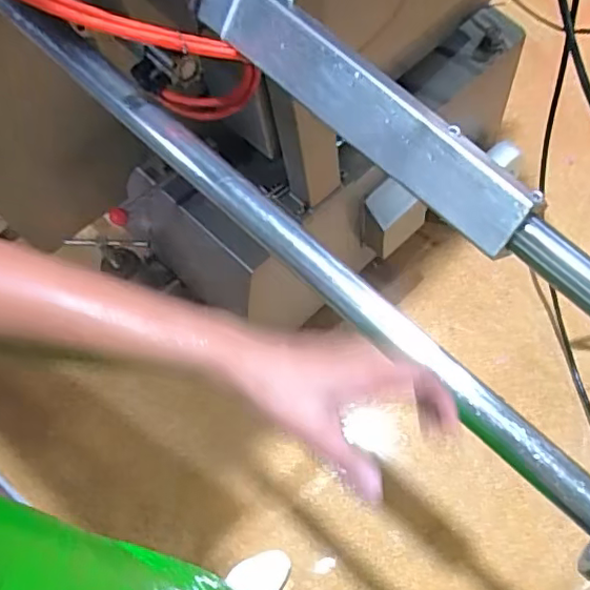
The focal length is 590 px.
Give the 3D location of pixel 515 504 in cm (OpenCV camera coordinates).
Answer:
(54.2, 51.4, 131.9)

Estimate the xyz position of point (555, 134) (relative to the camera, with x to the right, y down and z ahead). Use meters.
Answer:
(0.766, -0.463, 1.708)

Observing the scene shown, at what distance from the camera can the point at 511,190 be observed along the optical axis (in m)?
0.489

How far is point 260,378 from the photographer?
38.2 cm

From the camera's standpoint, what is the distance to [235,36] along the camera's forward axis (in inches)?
24.57

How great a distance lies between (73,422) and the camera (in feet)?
5.340

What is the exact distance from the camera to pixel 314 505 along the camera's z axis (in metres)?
1.383

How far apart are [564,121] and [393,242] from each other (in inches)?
29.94

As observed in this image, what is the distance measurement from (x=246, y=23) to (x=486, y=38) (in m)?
0.838

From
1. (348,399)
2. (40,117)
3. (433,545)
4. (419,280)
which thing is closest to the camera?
(348,399)

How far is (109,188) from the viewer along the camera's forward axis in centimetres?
120.2

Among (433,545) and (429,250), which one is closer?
(433,545)

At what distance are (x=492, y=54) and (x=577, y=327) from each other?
0.707m

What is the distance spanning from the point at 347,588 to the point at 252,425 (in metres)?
0.462

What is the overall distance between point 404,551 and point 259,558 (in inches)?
13.67

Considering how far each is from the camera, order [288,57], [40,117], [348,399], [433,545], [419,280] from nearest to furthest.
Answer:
[348,399] < [288,57] < [40,117] < [433,545] < [419,280]

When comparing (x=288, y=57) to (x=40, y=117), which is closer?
(x=288, y=57)

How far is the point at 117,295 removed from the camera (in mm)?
405

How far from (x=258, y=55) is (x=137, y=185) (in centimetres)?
63.0

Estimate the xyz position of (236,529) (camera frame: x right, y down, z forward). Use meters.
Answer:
(-0.139, 0.568, 1.388)

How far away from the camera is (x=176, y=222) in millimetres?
1222

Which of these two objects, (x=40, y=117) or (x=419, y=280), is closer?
(x=40, y=117)

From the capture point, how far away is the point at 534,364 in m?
1.462
